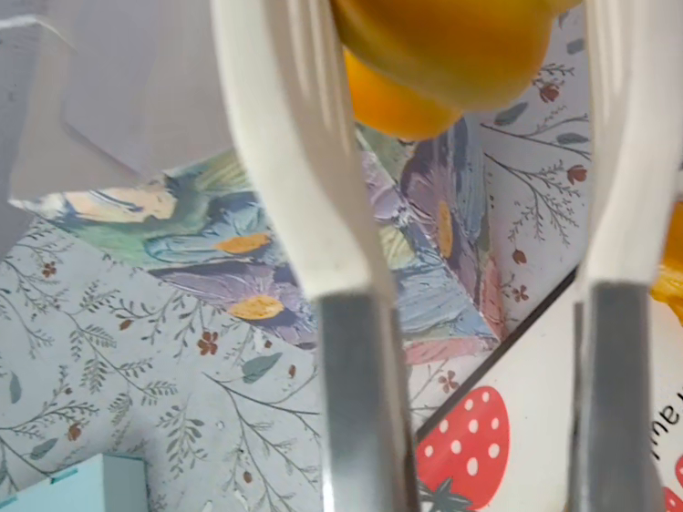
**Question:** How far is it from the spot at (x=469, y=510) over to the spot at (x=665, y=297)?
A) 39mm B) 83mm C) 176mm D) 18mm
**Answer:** C

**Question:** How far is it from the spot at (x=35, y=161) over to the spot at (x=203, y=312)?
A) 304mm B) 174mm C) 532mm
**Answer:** A

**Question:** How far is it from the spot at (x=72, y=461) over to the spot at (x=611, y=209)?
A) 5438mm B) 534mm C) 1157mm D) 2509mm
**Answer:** B

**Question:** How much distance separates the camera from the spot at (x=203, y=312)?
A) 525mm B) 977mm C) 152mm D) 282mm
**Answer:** A

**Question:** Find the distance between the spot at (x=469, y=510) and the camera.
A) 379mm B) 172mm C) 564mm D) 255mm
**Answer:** A

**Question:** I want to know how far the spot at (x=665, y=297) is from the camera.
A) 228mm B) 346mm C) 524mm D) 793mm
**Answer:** B

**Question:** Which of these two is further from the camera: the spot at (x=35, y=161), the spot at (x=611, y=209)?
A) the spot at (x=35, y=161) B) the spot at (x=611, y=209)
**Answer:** A

